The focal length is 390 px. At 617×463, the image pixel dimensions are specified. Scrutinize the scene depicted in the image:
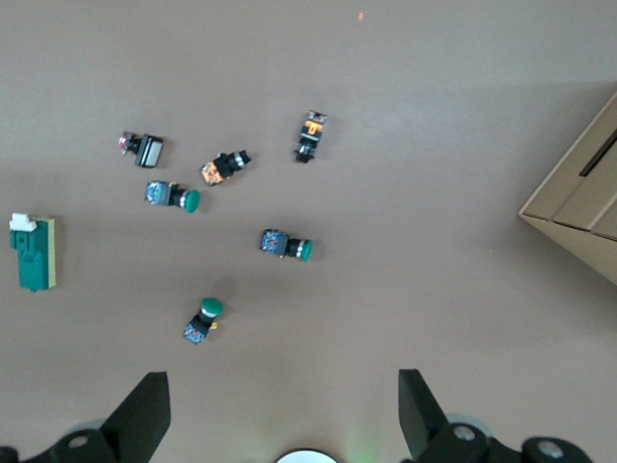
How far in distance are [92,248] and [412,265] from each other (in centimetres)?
54.8

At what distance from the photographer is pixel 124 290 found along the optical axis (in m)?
0.68

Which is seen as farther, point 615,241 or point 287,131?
point 287,131

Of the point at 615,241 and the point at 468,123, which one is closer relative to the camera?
the point at 615,241

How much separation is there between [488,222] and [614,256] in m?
0.19

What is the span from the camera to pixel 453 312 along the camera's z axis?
0.65 metres

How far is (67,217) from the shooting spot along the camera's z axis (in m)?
0.67

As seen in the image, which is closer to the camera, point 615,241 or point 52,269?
point 615,241

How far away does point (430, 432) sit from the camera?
112 millimetres

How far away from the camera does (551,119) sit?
0.58m

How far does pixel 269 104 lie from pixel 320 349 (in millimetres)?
417

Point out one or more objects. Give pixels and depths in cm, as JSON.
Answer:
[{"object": "load switch", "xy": [32, 253], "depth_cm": 64.1}]

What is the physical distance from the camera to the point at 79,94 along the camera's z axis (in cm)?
62.6

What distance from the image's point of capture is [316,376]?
2.253 ft

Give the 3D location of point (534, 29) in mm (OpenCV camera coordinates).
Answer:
(330, -294, 564)

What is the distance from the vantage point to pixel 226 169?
60.5cm

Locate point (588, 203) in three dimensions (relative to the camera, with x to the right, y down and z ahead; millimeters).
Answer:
(342, -35, 472)

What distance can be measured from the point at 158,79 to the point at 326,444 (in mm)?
693
